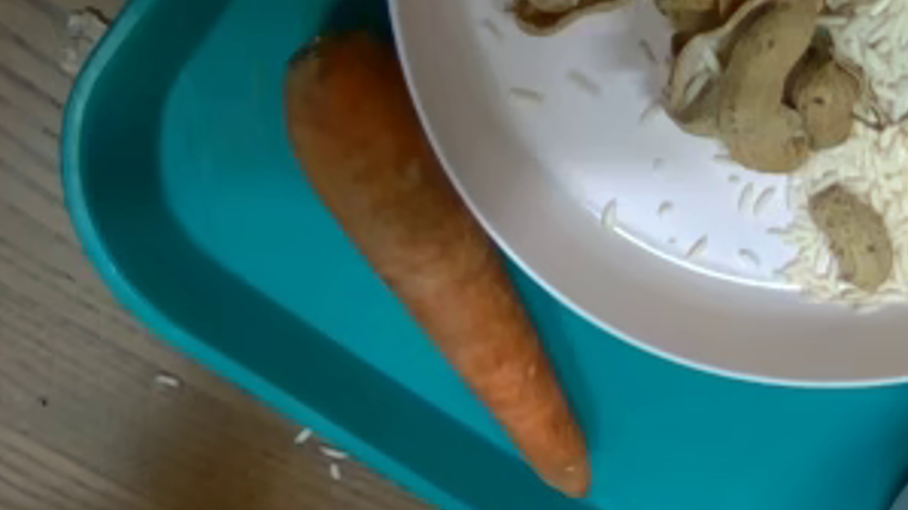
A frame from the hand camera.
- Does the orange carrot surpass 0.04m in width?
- no
